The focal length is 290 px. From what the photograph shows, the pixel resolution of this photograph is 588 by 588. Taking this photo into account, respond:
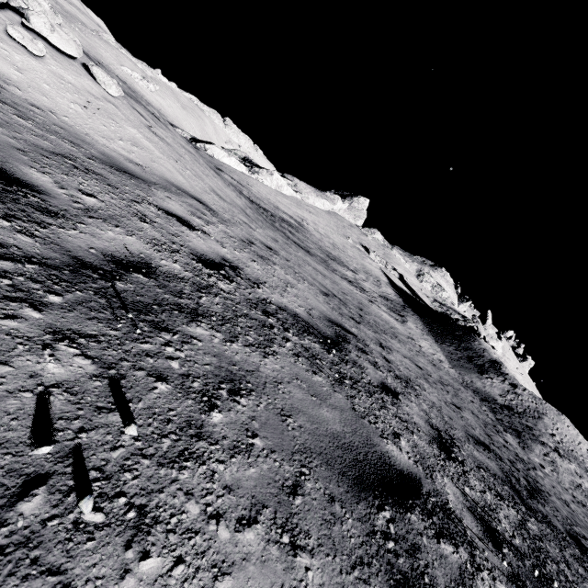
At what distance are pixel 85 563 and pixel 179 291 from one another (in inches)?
82.6

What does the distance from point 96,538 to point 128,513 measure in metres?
0.12

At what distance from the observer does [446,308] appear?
4244 cm

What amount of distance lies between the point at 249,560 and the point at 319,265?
13893mm

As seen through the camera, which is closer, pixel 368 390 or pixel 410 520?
pixel 410 520

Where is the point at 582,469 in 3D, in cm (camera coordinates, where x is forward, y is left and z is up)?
(1526, -1495, -908)

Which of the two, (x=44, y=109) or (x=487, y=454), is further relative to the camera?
(x=487, y=454)

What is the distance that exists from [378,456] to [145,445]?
6.56 ft

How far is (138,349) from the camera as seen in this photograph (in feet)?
5.69

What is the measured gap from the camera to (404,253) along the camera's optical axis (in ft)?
185

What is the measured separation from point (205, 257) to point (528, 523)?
5654 millimetres

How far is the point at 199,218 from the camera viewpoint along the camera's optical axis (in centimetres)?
515

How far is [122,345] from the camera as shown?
1.68 m

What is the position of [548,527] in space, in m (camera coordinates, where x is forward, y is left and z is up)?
(4.45, -3.86, -3.54)

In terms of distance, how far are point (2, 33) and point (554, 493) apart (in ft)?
51.8

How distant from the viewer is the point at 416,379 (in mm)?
7590

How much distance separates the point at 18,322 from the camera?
1378 millimetres

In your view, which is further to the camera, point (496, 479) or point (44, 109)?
point (496, 479)

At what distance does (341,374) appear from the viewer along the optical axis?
3693 millimetres

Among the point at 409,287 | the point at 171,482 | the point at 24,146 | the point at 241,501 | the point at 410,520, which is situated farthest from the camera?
the point at 409,287

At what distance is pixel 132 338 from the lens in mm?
1784

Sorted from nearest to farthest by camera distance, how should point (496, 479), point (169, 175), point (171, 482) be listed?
point (171, 482) → point (496, 479) → point (169, 175)

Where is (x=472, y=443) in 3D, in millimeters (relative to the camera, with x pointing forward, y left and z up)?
(5844, -3552, -2968)
